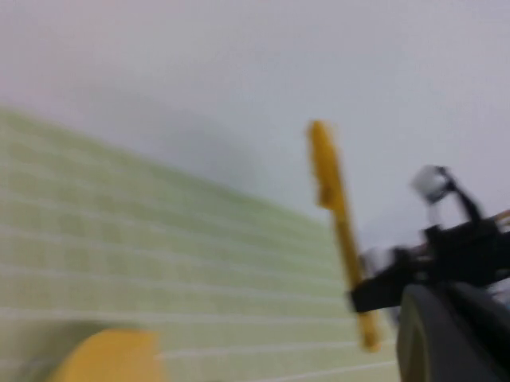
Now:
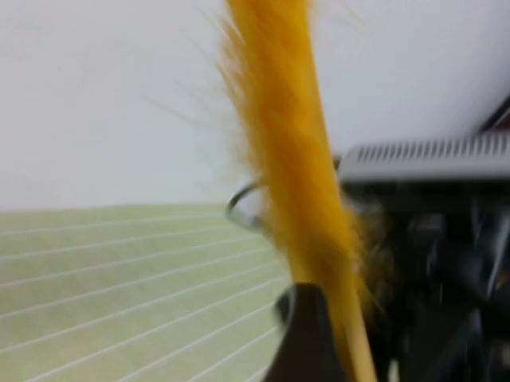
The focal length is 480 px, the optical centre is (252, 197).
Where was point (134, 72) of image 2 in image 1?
[282, 95]
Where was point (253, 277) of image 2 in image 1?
[318, 325]
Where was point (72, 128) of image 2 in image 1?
[211, 127]
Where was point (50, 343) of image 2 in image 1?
[139, 308]
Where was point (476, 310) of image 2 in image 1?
moved
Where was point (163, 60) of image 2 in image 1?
[311, 92]
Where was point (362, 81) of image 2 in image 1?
[479, 173]
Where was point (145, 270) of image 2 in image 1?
[227, 278]
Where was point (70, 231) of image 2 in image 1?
[174, 220]
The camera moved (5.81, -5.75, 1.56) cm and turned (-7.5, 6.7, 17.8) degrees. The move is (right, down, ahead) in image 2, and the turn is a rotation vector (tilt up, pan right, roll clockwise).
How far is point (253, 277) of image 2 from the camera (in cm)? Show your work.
In image 1: (318, 325)
Lens distortion: small
Corrected for the turn = (318, 325) rotated by (7.5, -6.7, -17.8) degrees = (286, 243)
Parallax in y = 243 − 277 = -34 px
Pixels from centre = 243 − 197 = 46 px
Depth = (focal length × move down − pixels from centre × move ahead) ÷ parallax = (480 × (-5.75) − 46 × 1.56) ÷ (-34) = (-2760 − 71.76) ÷ (-34) = -2831.76 ÷ (-34) = 83.3 cm
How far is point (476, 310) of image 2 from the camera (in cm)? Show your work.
In image 1: it moved, so can't triangulate
Depth ≈ 19.2 cm
